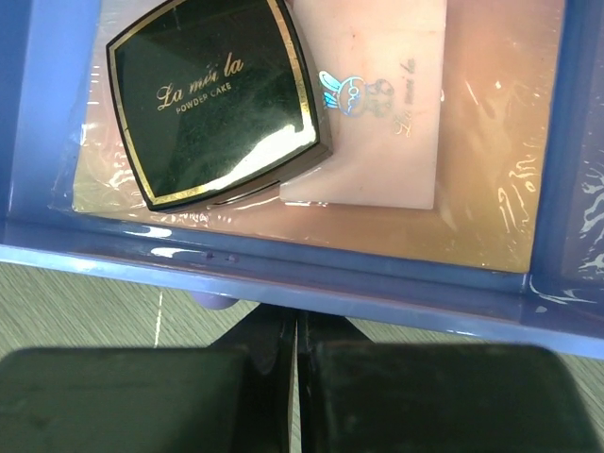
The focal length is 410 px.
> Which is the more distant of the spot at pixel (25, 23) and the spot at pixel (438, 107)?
The farther one is the spot at pixel (25, 23).
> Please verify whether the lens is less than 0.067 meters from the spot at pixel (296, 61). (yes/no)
no
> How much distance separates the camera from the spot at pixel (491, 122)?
Close to 0.145 meters.
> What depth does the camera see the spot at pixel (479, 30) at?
The spot at pixel (479, 30) sits about 0.145 meters away.
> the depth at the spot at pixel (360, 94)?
0.140 meters or so.
